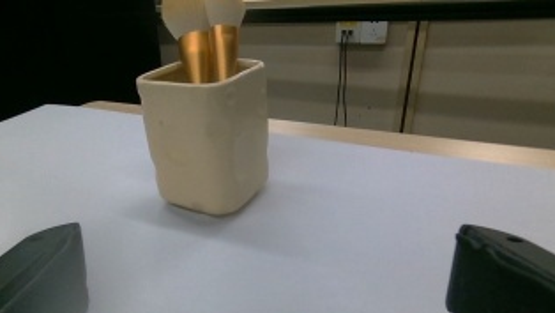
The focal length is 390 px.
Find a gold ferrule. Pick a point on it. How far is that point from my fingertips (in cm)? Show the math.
Where the fingertips would meet: pixel (261, 233), depth ≈ 11.2 cm
Gold ferrule: pixel (197, 61), depth ≈ 31.0 cm
Forward = object depth − fingertip depth = 31.0 − 11.2 = 19.8 cm
Right of the fingertips ≈ -3.6 cm
Down from the fingertips ≈ -12.8 cm
Total distance = √(forward² + right² + down²) = √(19.8² + (-3.6)² + (-12.8)²) = 23.9 cm
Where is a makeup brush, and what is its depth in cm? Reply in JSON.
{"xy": [191, 22], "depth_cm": 30.6}
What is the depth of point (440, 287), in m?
0.229
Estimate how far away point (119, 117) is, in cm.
56.5
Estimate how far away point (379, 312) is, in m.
0.217
